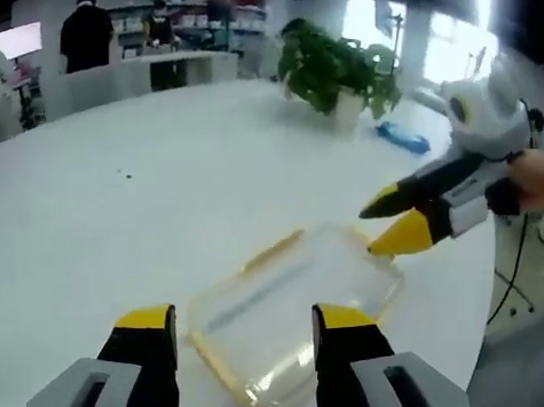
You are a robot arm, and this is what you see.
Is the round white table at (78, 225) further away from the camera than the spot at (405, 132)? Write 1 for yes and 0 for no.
0
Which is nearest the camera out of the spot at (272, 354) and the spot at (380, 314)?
It looks like the spot at (272, 354) is nearer.
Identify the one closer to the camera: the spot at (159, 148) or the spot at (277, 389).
Should be the spot at (277, 389).
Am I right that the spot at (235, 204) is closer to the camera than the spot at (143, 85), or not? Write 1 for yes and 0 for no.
1
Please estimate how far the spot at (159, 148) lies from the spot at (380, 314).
Estimated: 49.5 centimetres.
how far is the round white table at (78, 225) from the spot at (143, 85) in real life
Somewhere around 77.2 centimetres.
